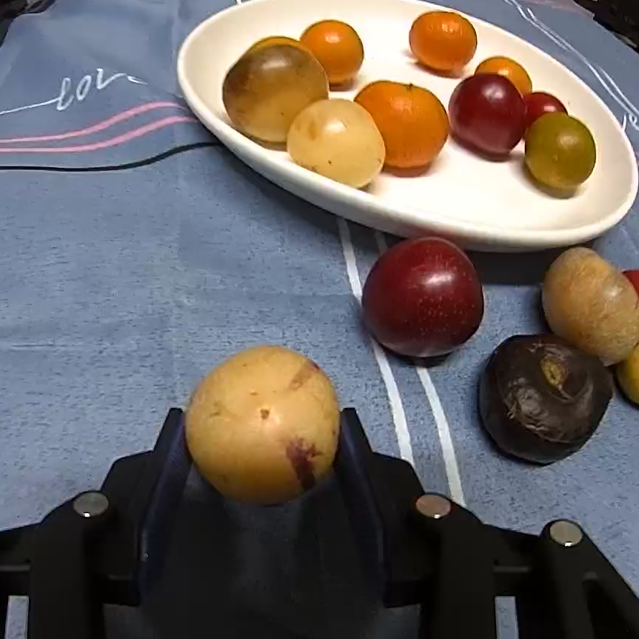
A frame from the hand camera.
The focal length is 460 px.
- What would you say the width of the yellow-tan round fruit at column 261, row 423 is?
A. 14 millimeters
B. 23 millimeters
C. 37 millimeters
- C
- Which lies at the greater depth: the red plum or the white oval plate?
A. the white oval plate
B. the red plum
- A
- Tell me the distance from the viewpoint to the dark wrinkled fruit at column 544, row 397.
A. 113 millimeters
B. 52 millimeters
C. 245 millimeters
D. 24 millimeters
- A
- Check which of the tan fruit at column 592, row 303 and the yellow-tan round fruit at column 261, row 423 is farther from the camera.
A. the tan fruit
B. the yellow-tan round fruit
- A
